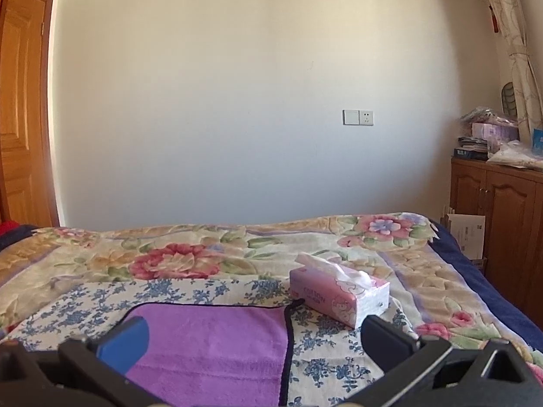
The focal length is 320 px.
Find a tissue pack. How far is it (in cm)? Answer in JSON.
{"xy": [339, 294], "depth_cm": 46.7}
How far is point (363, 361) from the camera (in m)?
0.373
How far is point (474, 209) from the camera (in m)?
1.374
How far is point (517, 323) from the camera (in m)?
0.437
